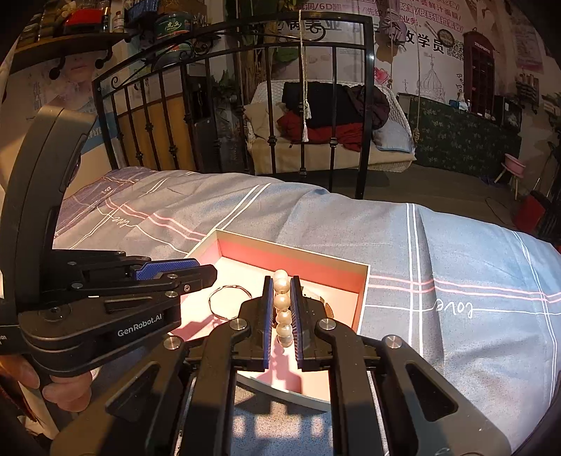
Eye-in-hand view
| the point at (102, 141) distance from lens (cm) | 80.5 |
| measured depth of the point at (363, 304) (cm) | 17.4 |
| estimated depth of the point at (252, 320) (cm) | 8.5 |
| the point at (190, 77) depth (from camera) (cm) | 95.0 |
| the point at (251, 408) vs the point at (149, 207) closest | point at (251, 408) |
